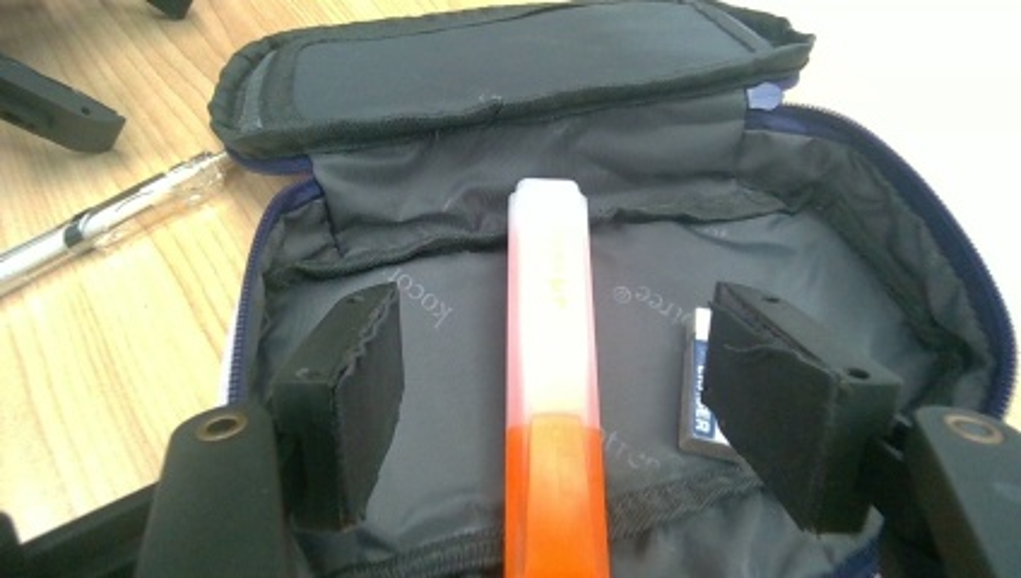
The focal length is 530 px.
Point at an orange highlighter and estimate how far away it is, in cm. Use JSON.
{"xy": [555, 547], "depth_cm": 11.8}
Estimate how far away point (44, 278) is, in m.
0.174
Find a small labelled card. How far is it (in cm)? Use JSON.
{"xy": [704, 439], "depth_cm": 13.9}
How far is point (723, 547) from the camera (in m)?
0.135
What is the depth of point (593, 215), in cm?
18.5
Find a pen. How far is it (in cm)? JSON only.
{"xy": [181, 186], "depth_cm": 18.6}
